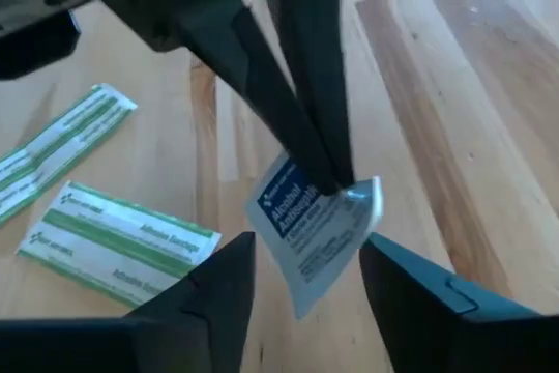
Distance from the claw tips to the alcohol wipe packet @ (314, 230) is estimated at 9 mm.
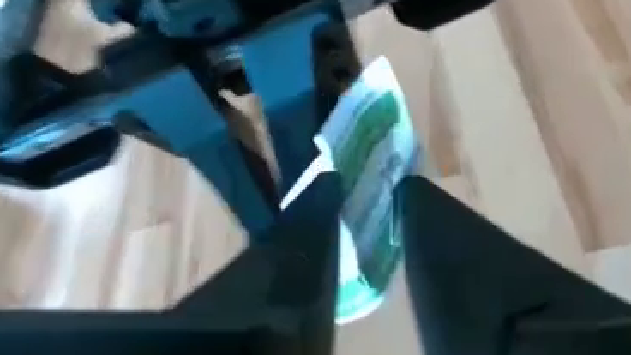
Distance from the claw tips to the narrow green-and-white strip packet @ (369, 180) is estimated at 12 mm.
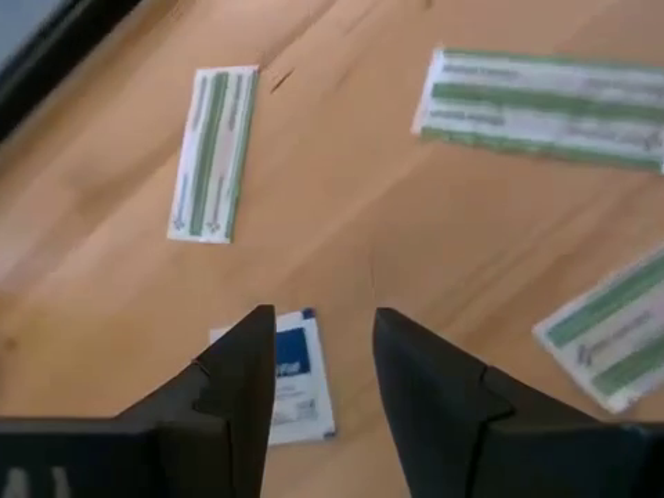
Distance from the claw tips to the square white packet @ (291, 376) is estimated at 80 mm.
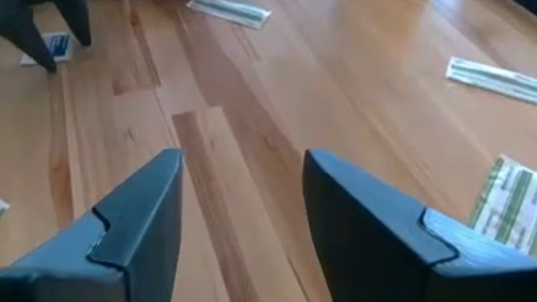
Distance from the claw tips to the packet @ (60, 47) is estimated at 406 mm.
